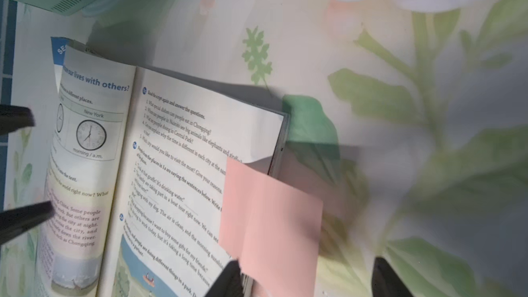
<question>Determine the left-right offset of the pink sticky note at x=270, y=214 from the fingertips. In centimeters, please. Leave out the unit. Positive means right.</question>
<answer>-1.3</answer>
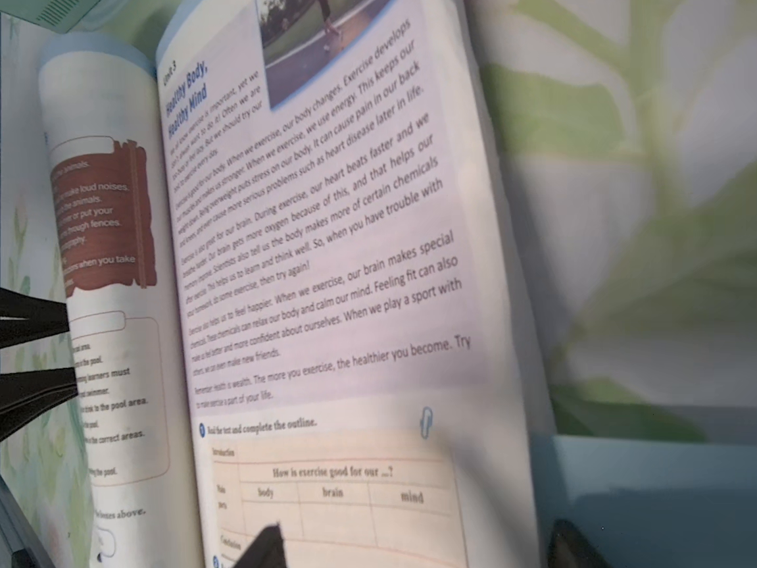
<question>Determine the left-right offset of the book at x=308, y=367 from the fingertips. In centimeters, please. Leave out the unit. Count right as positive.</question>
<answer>-3.1</answer>
